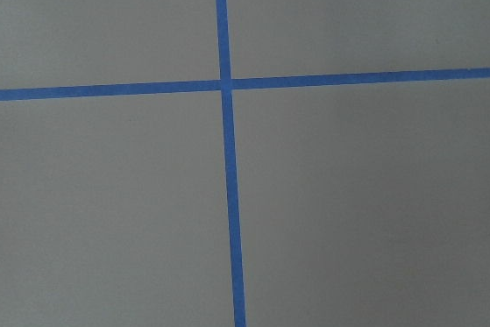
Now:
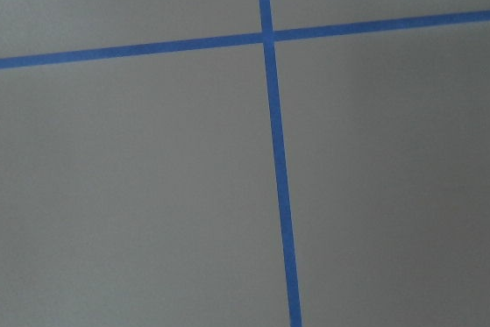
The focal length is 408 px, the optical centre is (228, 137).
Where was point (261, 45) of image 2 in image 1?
[219, 92]
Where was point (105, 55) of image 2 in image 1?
[61, 94]
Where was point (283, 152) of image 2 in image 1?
[237, 199]
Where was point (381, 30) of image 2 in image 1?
[334, 83]
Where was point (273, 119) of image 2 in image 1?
[228, 166]
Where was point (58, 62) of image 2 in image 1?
[10, 99]
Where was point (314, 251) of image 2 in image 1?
[263, 297]
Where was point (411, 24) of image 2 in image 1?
[362, 79]
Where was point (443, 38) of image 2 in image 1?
[391, 94]
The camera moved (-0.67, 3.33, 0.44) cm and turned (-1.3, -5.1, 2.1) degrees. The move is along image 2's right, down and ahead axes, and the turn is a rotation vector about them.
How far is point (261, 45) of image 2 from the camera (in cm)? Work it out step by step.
In image 1: (219, 92)
Lens distortion: small
With the camera's turn undone = (219, 92) rotated by (1.3, 5.1, -2.1) degrees = (254, 82)
Disparity in y = 82 - 45 = 37 px
Pixels from centre = 82 - 137 = -55 px
Depth = (focal length * move down - pixels from centre * move ahead) / disparity = (408 * 3.33 - (-55) * 0.44) / 37 = (1358.64 - (-24.2)) / 37 = 1382.84 / 37 = 37.4 cm
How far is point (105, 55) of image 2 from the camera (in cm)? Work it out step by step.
In image 1: (61, 94)
Lens distortion: small
With the camera's turn undone = (61, 94) rotated by (1.3, 5.1, -2.1) degrees = (100, 91)
Disparity in y = 91 - 55 = 36 px
Pixels from centre = 91 - 137 = -46 px
Depth = (focal length * move down - pixels from centre * move ahead) / disparity = (408 * 3.33 - (-46) * 0.44) / 36 = (1358.64 - (-20.24)) / 36 = 1378.88 / 36 = 38.3 cm
